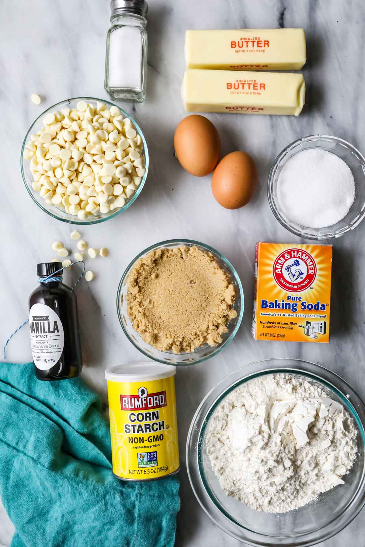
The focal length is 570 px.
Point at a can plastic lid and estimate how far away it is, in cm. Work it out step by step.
Location: (139, 372)
Endpoints: (105, 374), (175, 369)
Size in the image = sqrt((175 - 105)^2 + (374 - 369)^2) = 70 px
Physical size: about 6.8 cm
Depth = focal length * physical size / size in the image = 570 * 6.8 / 70 = 55.4 cm
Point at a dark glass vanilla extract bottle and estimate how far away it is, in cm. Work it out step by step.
Location: (54, 326)
Endpoints: (49, 262), (58, 379)
Size in the image = sqrt((58 - 49)^2 + (379 - 262)^2) = 117 px
Physical size: about 11.4 cm
Depth = focal length * physical size / size in the image = 570 * 11.4 / 117 = 55.5 cm
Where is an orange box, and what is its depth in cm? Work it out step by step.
Location: (291, 292)
Endpoints: (290, 341), (294, 244)
Size in the image = sqrt((294 - 290)^2 + (341 - 244)^2) = 97 px
Physical size: about 9.3 cm
Depth = focal length * physical size / size in the image = 570 * 9.3 / 97 = 54.6 cm
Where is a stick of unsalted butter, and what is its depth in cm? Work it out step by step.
Location: (242, 92)
Endpoints: (181, 90), (304, 94)
Size in the image = sqrt((304 - 181)^2 + (94 - 90)^2) = 123 px
Physical size: about 12.2 cm
Depth = focal length * physical size / size in the image = 570 * 12.2 / 123 = 56.5 cm
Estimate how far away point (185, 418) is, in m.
0.592
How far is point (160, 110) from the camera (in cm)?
58.8
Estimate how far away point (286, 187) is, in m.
0.563
